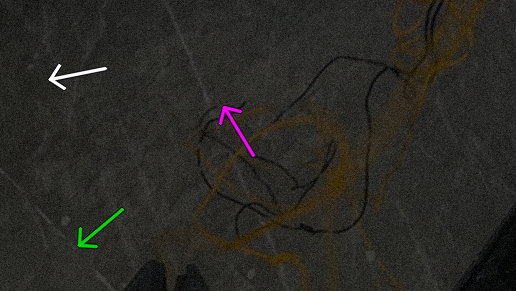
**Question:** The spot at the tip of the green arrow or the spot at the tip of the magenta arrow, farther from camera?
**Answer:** Farther: the spot at the tip of the magenta arrow

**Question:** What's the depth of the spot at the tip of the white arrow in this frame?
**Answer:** Around 433 mm.

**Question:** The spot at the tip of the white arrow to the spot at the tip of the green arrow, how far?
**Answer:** 129 mm

